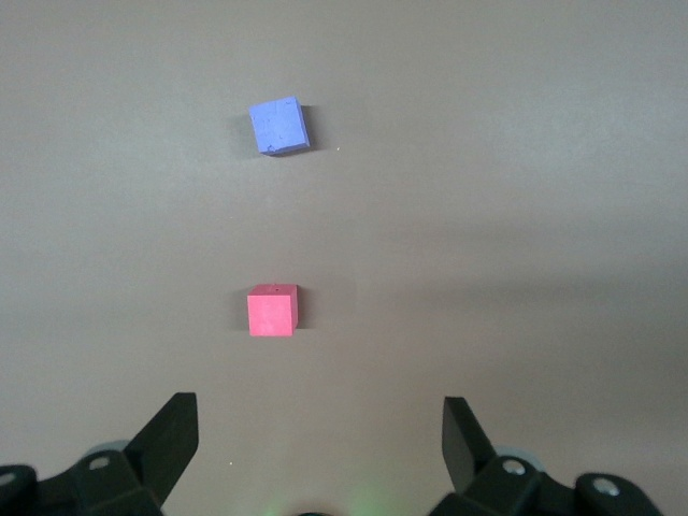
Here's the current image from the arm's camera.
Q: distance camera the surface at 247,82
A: roughly 57.2 centimetres
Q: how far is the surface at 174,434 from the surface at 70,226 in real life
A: roughly 60.8 centimetres
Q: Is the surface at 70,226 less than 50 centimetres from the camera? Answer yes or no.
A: no
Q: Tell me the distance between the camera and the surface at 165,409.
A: roughly 13.4 centimetres
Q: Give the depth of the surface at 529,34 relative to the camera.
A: roughly 55.7 centimetres
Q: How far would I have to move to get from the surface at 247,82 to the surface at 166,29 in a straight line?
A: roughly 12.8 centimetres
